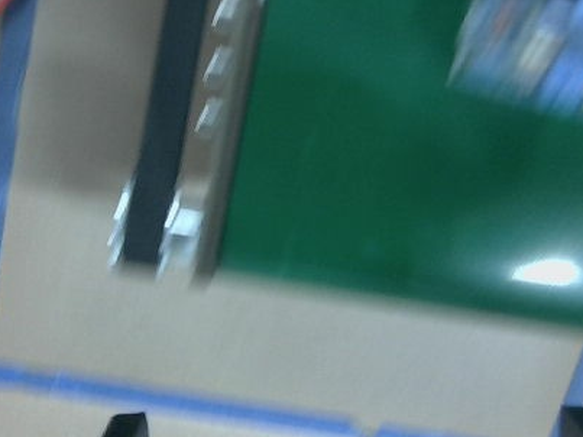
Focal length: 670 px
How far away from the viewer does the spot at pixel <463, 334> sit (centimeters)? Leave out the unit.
27.2
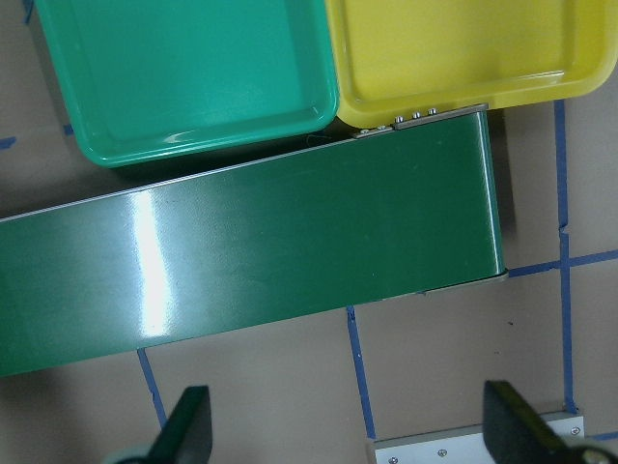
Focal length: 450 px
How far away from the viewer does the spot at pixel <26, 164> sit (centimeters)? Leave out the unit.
45.9
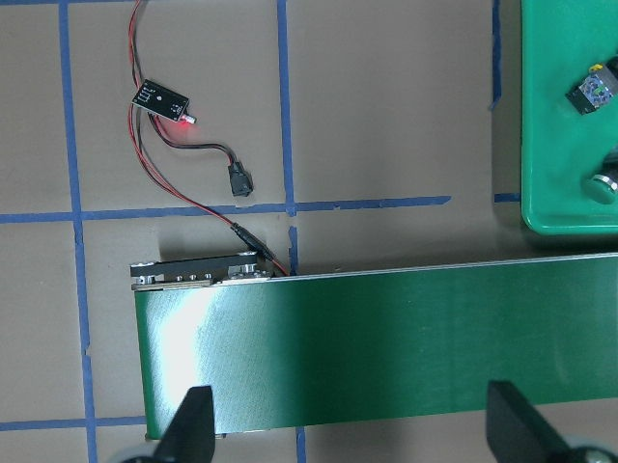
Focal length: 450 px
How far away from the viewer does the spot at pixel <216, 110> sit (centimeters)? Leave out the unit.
50.3
